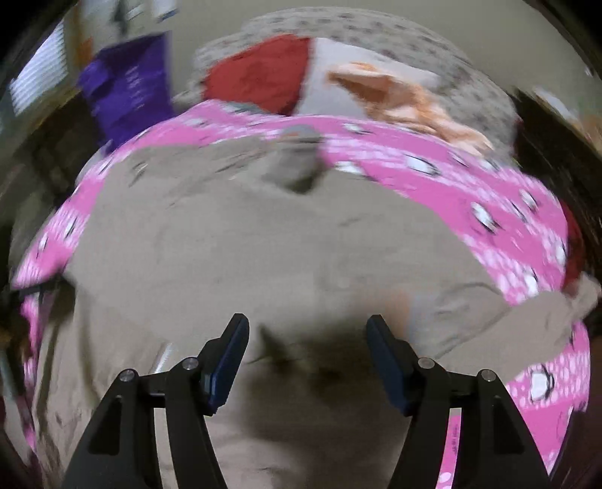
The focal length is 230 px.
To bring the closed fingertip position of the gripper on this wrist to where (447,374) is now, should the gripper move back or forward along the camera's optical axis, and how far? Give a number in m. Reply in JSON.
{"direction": "back", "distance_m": 0.065}

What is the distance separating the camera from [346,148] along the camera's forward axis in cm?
29.8

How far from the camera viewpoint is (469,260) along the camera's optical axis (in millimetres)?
195

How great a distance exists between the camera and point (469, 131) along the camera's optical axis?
15.52 inches

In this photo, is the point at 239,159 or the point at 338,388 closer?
the point at 338,388

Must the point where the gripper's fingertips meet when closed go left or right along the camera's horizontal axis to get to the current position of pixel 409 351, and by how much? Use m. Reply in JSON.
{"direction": "right", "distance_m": 0.041}

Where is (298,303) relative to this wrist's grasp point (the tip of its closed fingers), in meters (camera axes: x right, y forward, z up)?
(-0.007, 0.063, -0.003)

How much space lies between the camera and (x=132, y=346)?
0.159m

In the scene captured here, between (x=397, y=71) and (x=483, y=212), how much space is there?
533 millimetres

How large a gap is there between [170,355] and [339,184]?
23.4 cm

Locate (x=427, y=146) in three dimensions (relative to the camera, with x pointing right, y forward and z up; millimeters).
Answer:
(205, 316, 185)

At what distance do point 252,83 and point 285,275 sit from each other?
0.689 metres

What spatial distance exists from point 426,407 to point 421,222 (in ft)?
0.575

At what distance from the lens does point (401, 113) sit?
1.502 feet

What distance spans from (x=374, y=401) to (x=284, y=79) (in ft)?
2.591

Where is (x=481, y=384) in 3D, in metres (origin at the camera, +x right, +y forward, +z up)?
(0.065, 0.056, -0.047)

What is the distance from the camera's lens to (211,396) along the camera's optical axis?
0.064 m

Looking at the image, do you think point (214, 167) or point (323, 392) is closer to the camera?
point (323, 392)

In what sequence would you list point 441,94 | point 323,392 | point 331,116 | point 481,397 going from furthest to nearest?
point 441,94 > point 331,116 > point 323,392 > point 481,397

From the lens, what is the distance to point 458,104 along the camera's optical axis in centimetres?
51.8

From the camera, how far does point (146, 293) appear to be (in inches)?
7.68

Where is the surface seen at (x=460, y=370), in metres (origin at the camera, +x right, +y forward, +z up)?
(0.127, 0.141, -0.093)

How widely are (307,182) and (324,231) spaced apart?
50 millimetres

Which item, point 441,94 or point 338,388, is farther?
point 441,94

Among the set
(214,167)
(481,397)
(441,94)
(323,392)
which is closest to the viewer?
(481,397)

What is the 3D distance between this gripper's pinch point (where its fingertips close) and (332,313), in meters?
0.059

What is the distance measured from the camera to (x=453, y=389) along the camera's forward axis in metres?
0.062
